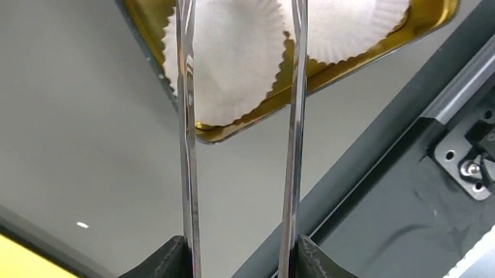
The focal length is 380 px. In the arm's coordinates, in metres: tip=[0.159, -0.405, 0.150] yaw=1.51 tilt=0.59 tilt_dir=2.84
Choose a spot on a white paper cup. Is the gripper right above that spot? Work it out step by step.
White paper cup: at (237, 25)
Spot straight below the gripper: (212, 169)
Offset right in the image ≈ 0.017 m
Offset up in the image ≈ 0.095 m
Image right, in the arm's axes = (cos(yaw), sin(yaw)) = (cos(1.51), sin(1.51)) = (0.061, 0.998)
Image up, in the arm's axes = (-sin(yaw), cos(yaw)) = (-0.998, 0.061)
Move = offset right × image right + offset up × image up = 0.017 × (0.061, 0.998) + 0.095 × (-0.998, 0.061) = (-0.094, 0.023) m
Goal = tip + move = (0.159, -0.405) + (-0.094, 0.023) = (0.065, -0.382) m
Distance to move = √((-0.094)² + 0.023²) = 0.097 m
Lined up (within 0.02 m)? 0.097 ≥ 0.02, so no
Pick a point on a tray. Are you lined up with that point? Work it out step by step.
Tray: at (147, 11)
Spot straight below the gripper: (212, 169)
Offset right in the image ≈ -0.037 m
Offset up in the image ≈ 0.101 m
Image right, in the arm's axes = (cos(yaw), sin(yaw)) = (cos(1.51), sin(1.51)) = (0.061, 0.998)
Image up, in the arm's axes = (-sin(yaw), cos(yaw)) = (-0.998, 0.061)
Move = offset right × image right + offset up × image up = -0.037 × (0.061, 0.998) + 0.101 × (-0.998, 0.061) = (-0.103, -0.031) m
Goal = tip + move = (0.159, -0.405) + (-0.103, -0.031) = (0.056, -0.436) m
Distance to move = √((-0.103)² + (-0.031)²) = 0.108 m
Lined up (within 0.02 m)? 0.108 ≥ 0.02, so no
